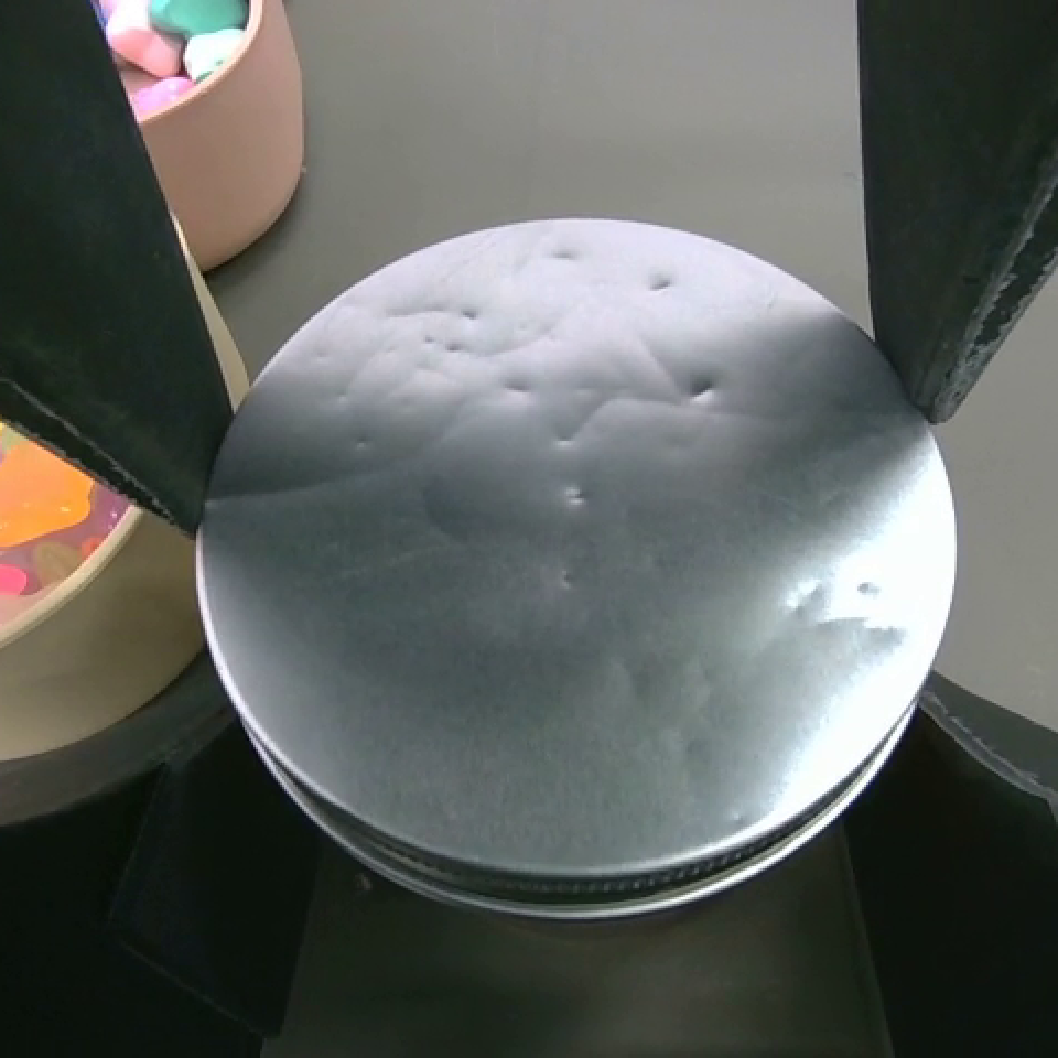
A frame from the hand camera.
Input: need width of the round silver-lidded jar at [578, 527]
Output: 7.5 centimeters or so.
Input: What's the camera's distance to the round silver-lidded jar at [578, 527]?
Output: 8.6 centimeters.
